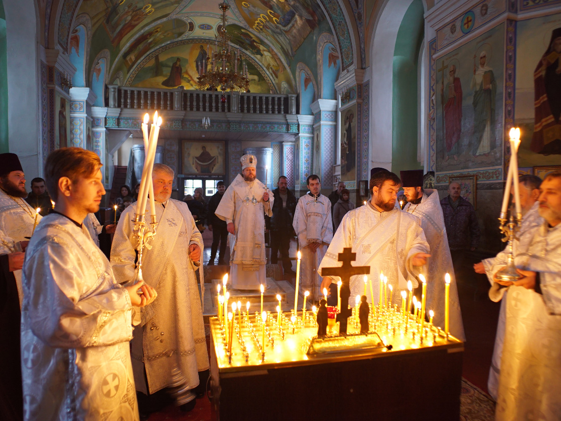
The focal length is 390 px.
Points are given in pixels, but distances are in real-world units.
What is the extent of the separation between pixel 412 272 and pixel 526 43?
4260 millimetres

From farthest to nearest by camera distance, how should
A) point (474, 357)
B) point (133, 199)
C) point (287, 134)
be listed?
point (287, 134) → point (133, 199) → point (474, 357)

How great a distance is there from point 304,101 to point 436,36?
9.06 m

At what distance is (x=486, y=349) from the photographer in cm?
390

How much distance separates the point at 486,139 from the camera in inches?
222

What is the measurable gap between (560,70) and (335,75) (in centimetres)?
850

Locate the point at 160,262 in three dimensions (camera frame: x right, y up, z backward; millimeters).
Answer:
(-883, -381, -2875)

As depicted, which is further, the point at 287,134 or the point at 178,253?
the point at 287,134

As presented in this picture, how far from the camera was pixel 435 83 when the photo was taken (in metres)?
6.60

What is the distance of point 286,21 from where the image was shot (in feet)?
44.6

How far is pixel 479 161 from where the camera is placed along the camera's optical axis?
227 inches

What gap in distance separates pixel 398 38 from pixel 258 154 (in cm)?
964

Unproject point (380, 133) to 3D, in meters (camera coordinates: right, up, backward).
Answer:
(2.36, 1.82, -9.23)

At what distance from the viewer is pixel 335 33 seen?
10.2 metres

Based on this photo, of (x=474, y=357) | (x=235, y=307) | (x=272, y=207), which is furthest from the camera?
(x=272, y=207)

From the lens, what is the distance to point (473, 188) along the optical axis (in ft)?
19.2

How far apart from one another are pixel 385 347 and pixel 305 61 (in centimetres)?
1380

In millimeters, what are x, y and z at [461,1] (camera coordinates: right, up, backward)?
(2719, 3143, -5883)

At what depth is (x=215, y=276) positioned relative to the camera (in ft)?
22.4

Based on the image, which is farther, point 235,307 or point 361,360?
point 235,307

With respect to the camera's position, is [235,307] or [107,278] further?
[235,307]

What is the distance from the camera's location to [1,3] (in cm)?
740

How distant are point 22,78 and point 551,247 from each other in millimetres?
8927
